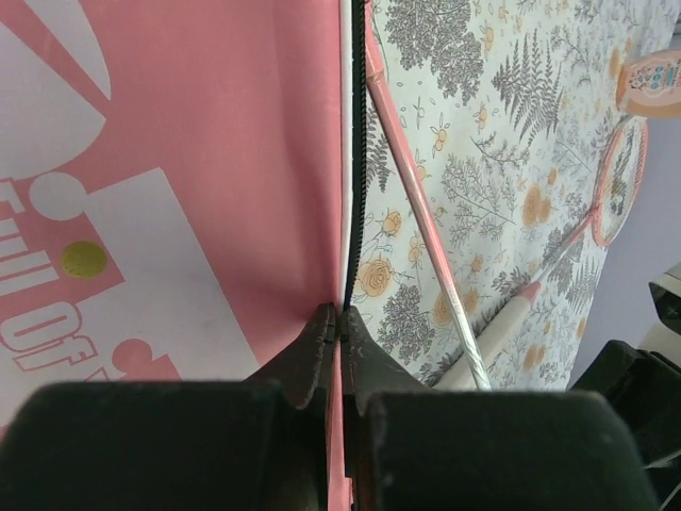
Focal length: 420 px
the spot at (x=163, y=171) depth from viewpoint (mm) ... 146
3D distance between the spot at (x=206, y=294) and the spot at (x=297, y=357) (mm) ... 84
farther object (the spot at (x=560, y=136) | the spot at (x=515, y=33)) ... spot at (x=560, y=136)
